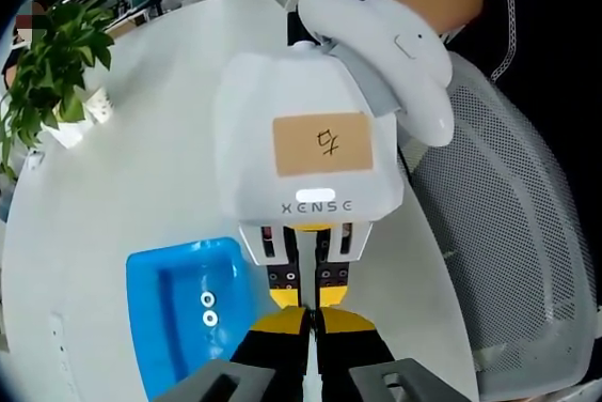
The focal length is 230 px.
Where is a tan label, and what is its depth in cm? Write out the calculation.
Position in the image: (312, 143)
Endpoints: (275, 147), (369, 139)
Span in pixels = sqrt((369 - 275)^2 + (147 - 139)^2) = 94 px
Physical span ≈ 2.4 cm
Distance from the camera = focal length * physical span / span in pixels = 230 * 2.4 / 94 = 5.9 cm
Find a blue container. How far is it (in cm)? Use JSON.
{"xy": [168, 279], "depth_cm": 20.0}
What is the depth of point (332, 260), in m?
0.150
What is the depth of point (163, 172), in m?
0.263
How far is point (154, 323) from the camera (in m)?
0.162
